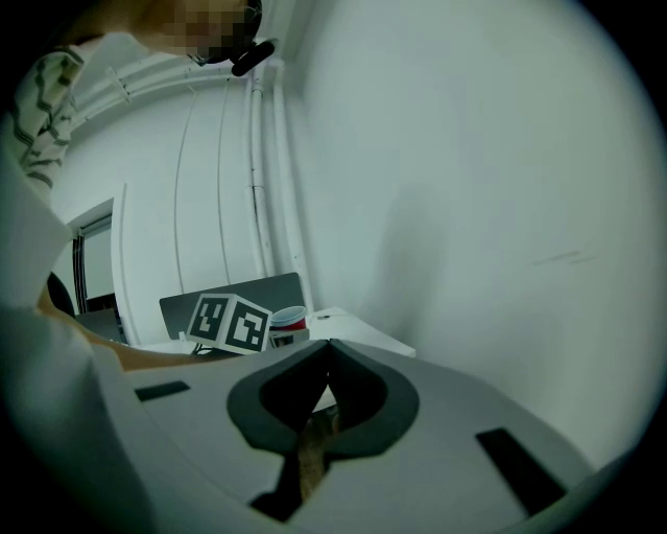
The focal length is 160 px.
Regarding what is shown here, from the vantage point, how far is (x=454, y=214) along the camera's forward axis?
323 mm

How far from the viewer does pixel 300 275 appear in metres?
0.879

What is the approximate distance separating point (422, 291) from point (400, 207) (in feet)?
0.911

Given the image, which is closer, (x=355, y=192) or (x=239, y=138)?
(x=355, y=192)

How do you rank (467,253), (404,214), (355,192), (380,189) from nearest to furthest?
(467,253)
(404,214)
(380,189)
(355,192)

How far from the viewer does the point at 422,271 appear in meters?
0.449

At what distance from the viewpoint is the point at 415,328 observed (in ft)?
1.650

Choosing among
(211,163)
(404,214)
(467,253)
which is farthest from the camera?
(211,163)

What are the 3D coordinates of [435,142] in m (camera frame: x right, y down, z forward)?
(0.267, -0.321, 0.304)

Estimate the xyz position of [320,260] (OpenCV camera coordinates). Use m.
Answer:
(-0.081, -0.041, 1.020)

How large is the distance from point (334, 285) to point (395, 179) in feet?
2.406

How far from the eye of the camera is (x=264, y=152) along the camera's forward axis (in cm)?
89.6

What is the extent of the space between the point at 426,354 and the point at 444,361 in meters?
0.073

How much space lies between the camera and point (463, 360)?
33.9cm

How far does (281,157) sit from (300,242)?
1.959ft

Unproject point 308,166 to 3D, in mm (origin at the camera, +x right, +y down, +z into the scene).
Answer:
(-177, -716, 1007)

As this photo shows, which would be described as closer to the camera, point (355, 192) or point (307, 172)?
point (355, 192)

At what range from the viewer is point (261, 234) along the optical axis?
842 millimetres

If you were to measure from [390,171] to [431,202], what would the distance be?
0.190 metres

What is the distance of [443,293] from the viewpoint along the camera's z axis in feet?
1.292

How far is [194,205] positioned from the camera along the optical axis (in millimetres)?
741

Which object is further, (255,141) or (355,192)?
(255,141)

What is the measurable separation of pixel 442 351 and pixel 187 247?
1307 millimetres
